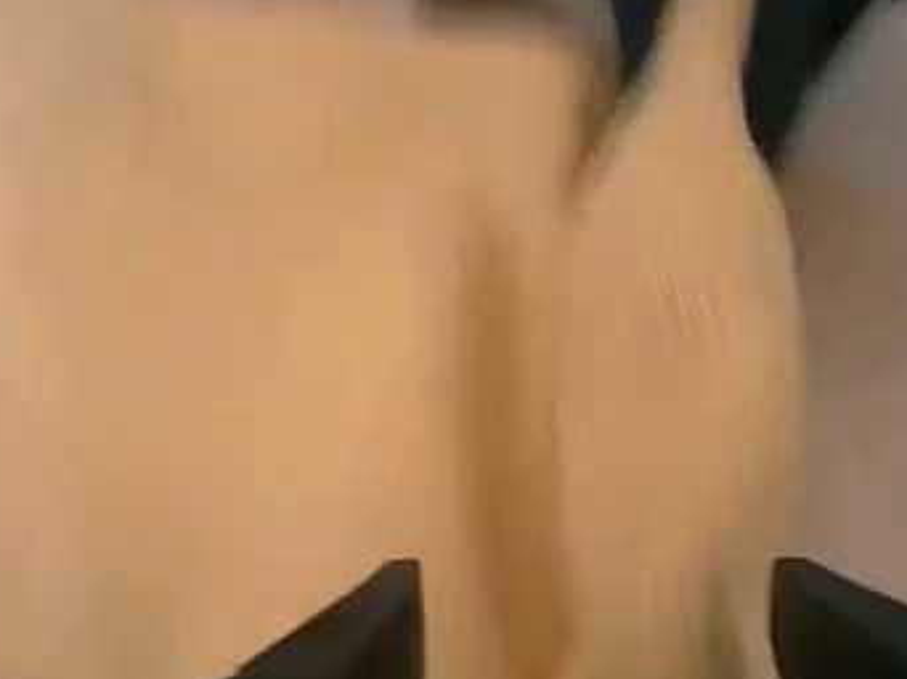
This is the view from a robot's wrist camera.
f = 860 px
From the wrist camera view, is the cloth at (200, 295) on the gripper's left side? yes
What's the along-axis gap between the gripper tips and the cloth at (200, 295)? 8.8 cm
